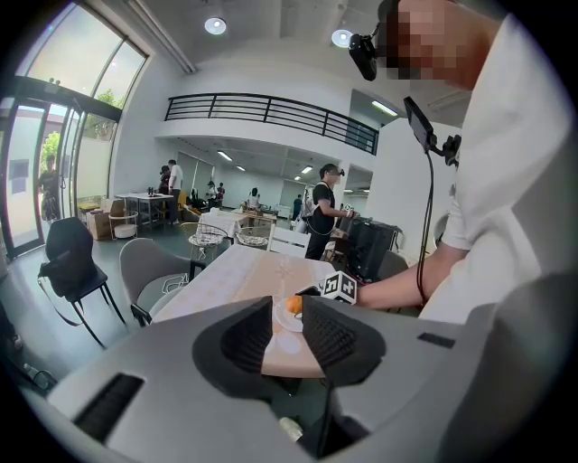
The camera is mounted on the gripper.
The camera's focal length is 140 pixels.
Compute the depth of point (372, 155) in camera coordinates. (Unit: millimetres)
Roughly 3162 mm.
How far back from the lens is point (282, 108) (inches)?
110.1 in from the camera.
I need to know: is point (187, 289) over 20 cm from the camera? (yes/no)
yes
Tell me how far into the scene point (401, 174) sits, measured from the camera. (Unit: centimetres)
It's about 230.7 cm away.
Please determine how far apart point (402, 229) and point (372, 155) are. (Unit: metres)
About 2.285 m apart.
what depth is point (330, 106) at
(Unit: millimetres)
Roughly 2930 mm.
